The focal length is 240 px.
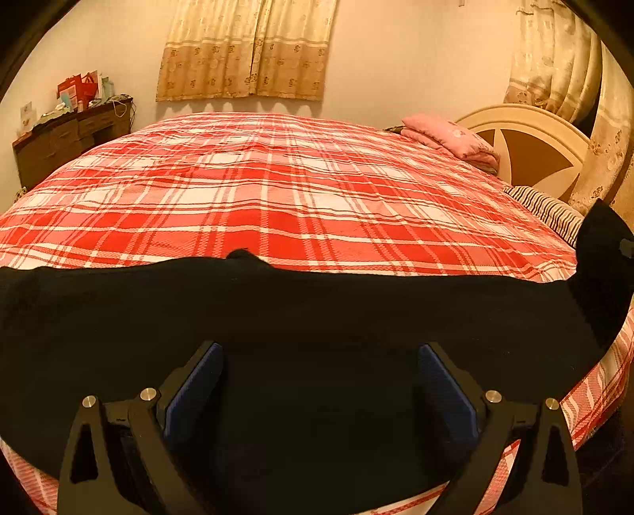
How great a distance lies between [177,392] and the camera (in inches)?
2.77

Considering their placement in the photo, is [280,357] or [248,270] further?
[248,270]

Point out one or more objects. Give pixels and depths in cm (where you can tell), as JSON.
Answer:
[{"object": "wooden dresser", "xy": [67, 143]}, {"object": "headboard", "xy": [531, 155]}, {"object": "bed", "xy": [301, 186], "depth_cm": 31.7}, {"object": "folded pink blanket", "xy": [452, 139], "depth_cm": 101.8}, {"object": "black pants", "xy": [317, 317], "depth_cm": 14.0}]

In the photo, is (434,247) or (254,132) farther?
(254,132)

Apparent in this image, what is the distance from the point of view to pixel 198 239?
0.642ft

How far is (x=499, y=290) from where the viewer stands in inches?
7.77

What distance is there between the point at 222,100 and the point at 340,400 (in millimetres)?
2444

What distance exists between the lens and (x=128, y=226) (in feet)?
0.626

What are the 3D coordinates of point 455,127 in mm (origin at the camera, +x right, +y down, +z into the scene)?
(783, -832, 1057)

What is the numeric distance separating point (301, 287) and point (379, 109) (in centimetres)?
244.8

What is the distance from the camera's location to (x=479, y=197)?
0.523 m

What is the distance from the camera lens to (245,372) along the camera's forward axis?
110 mm

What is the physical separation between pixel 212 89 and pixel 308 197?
2179 mm

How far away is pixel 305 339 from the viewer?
13.0 cm

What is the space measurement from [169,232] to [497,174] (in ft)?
5.452

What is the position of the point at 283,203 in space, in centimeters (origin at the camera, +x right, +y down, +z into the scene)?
(-4.0, -7.8, 26.8)

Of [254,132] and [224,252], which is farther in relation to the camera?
[254,132]

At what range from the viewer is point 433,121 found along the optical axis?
1144mm
